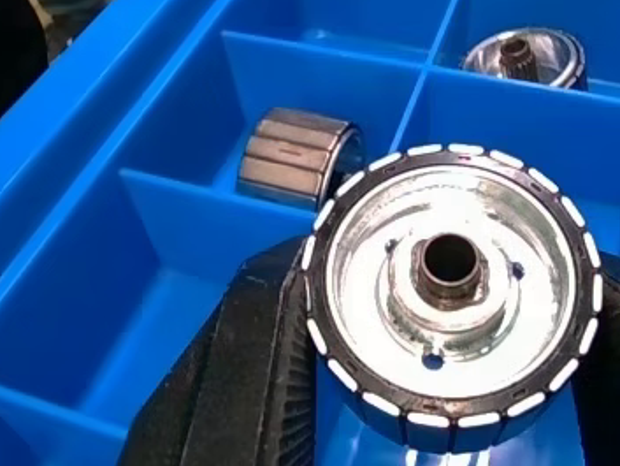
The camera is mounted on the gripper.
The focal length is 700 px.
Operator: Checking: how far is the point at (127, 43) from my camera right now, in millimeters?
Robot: 147 millimeters
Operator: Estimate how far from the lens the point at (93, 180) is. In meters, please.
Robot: 0.137 meters
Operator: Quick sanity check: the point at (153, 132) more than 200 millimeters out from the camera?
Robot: nope
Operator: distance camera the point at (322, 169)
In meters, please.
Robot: 0.148 meters
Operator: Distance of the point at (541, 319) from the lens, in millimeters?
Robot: 81 millimeters
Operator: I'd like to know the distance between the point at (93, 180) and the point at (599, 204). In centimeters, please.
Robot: 11.5 centimeters
